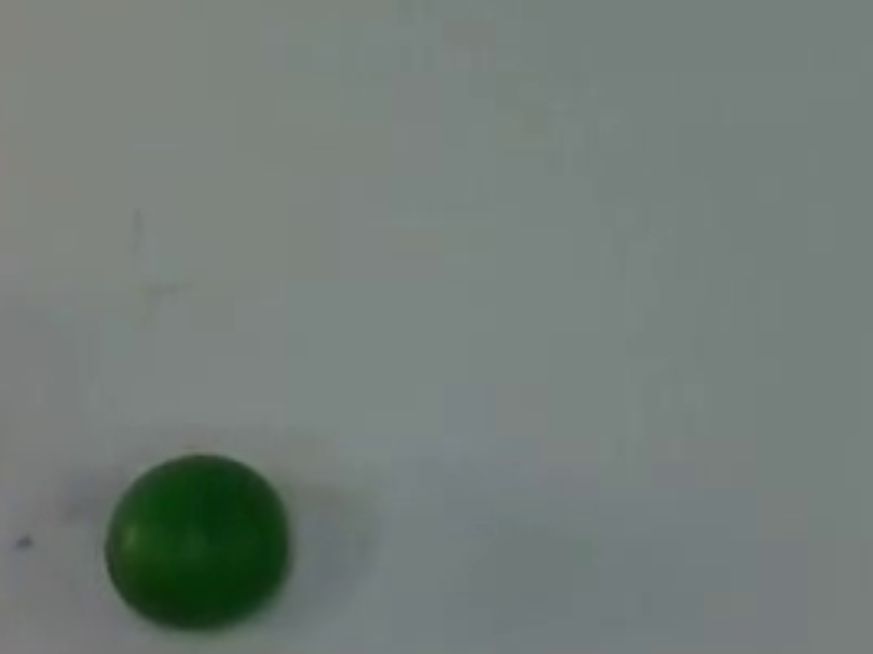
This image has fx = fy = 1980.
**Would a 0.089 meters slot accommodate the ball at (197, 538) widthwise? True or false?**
true

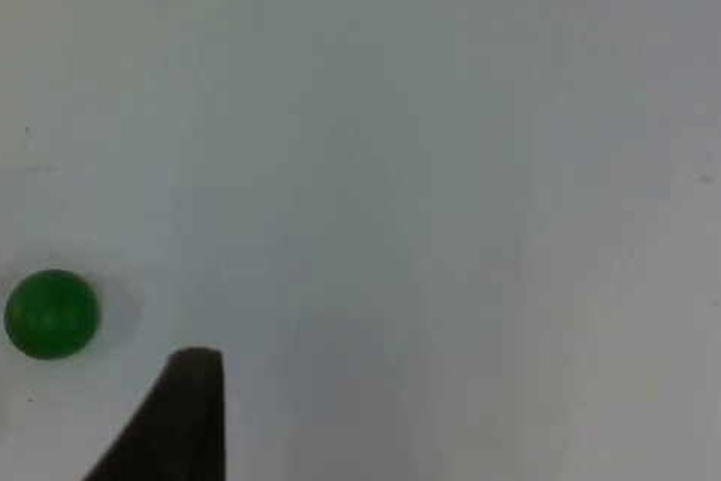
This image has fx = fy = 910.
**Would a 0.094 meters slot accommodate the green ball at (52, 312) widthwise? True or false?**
true

